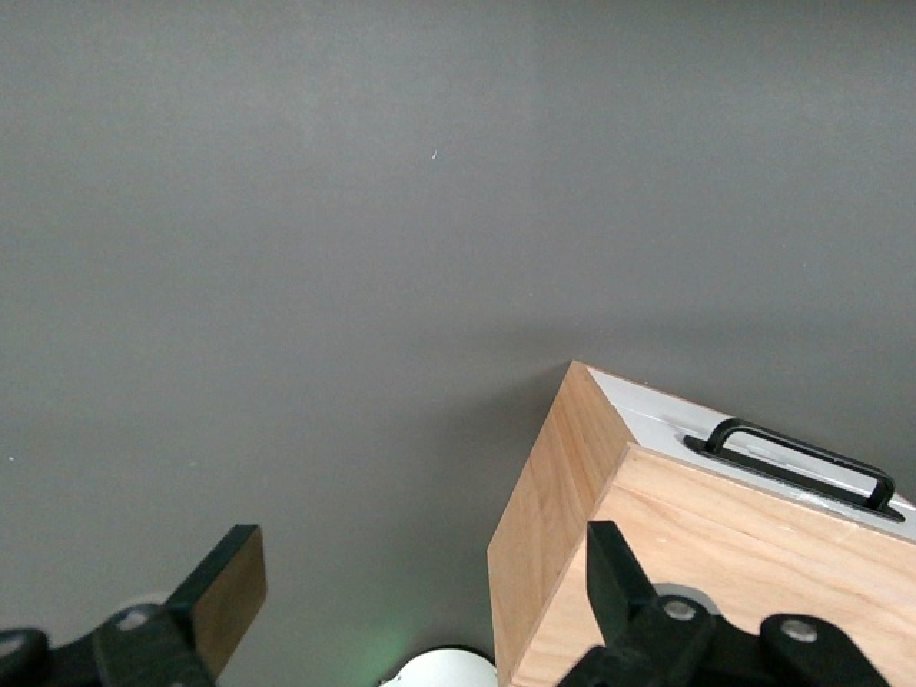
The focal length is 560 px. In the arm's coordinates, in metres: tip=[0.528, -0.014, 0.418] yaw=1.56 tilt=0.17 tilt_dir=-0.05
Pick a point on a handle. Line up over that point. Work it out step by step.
Handle: pixel (713, 450)
Spot straight below the gripper: (454, 304)
Error right in the image ≈ 0.209 m
Error up in the image ≈ -0.095 m
Image right, in the arm's axes = (cos(yaw), sin(yaw)) = (cos(1.56), sin(1.56)) = (0.011, 1.000)
Image up, in the arm's axes = (-sin(yaw), cos(yaw)) = (-1.000, 0.011)
Move = error right · image right + error up · image up = 0.209 · (0.011, 1.000) + (-0.095) · (-1.000, 0.011) = (0.097, 0.208) m
Target = tip + move = (0.528, -0.014) + (0.097, 0.208) = (0.625, 0.194) m
Length of the move = √(0.097² + 0.208²) = 0.230 m
Already lined up (within 0.02 m)? 0.230 ≥ 0.02, so no
